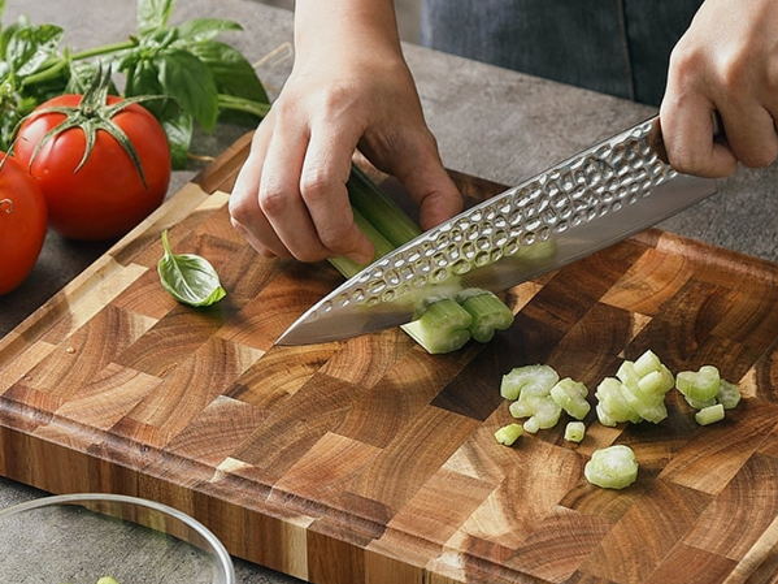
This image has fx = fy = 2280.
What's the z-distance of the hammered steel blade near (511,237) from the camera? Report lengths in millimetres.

1027 millimetres.

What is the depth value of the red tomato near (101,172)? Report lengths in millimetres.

1107 millimetres.

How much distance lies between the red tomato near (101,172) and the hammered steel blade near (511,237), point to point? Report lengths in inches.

8.5 inches.

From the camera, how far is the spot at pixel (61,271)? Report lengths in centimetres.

113.2 centimetres.

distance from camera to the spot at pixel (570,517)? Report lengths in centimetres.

92.7 centimetres.

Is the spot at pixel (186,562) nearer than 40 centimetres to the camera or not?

Nope.

